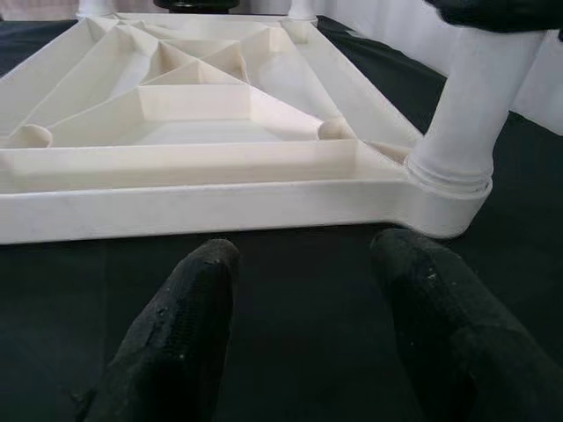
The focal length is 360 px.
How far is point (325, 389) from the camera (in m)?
0.141
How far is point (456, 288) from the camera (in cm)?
6.6
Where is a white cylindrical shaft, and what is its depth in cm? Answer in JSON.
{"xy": [305, 12], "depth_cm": 56.8}
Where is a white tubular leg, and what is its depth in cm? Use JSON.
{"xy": [450, 160], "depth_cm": 20.9}
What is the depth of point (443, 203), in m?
0.221
